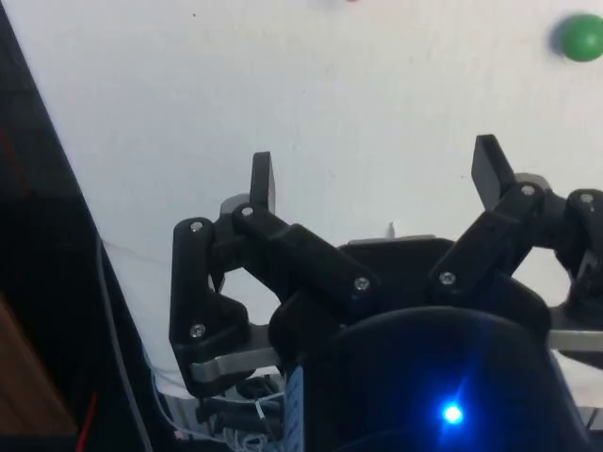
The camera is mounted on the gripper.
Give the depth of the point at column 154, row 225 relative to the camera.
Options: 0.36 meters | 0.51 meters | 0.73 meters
0.73 meters

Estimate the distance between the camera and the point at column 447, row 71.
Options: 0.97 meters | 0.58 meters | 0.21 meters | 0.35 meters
0.58 meters

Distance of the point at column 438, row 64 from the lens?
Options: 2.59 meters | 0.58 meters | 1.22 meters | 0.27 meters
0.58 meters

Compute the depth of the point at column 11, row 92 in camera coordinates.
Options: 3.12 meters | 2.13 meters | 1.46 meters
1.46 meters

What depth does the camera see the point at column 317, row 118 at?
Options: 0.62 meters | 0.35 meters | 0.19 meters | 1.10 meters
0.62 meters

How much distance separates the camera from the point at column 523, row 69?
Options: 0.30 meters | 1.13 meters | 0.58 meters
0.58 meters

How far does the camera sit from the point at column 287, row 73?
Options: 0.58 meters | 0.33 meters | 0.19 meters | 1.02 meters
0.58 meters

